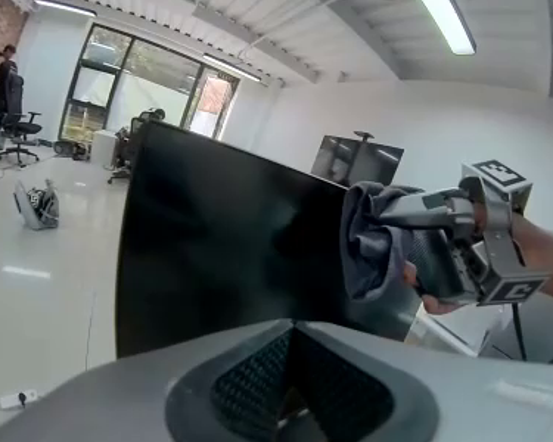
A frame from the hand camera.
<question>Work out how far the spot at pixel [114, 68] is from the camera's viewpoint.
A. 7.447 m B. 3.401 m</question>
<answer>B. 3.401 m</answer>
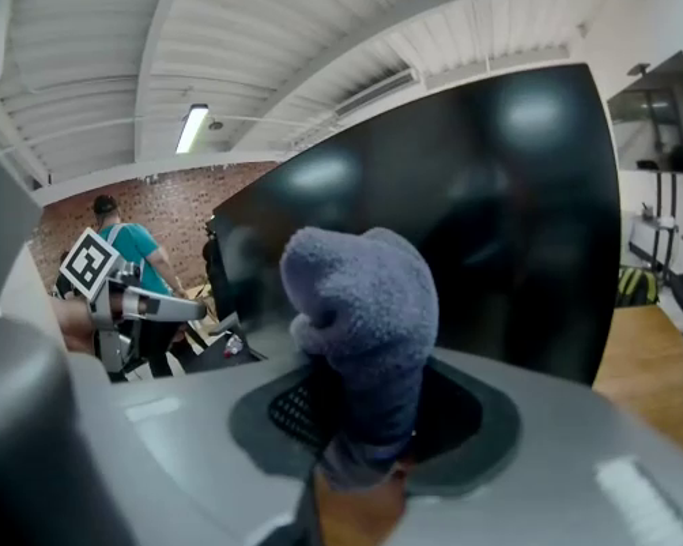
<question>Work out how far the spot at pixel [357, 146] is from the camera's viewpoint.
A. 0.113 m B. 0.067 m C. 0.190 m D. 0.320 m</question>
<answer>C. 0.190 m</answer>
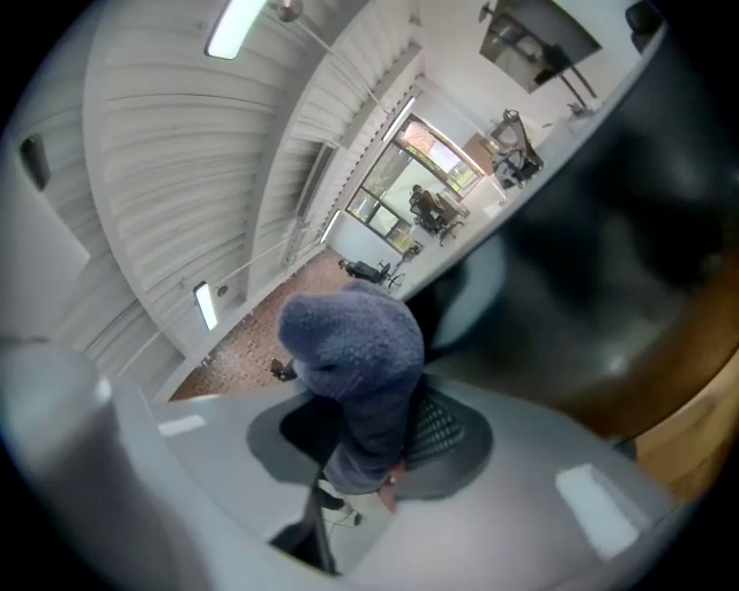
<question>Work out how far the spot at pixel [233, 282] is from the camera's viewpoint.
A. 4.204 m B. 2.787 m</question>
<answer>B. 2.787 m</answer>
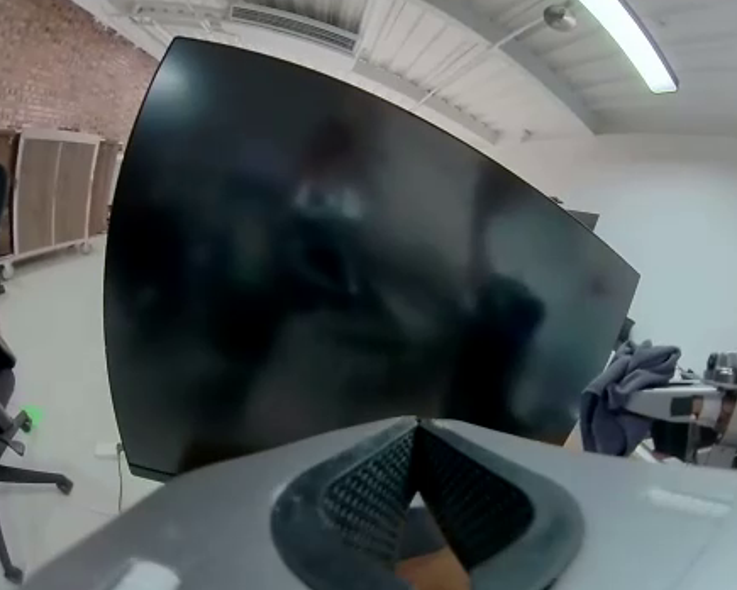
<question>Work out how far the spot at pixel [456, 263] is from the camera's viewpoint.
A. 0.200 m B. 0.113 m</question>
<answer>A. 0.200 m</answer>
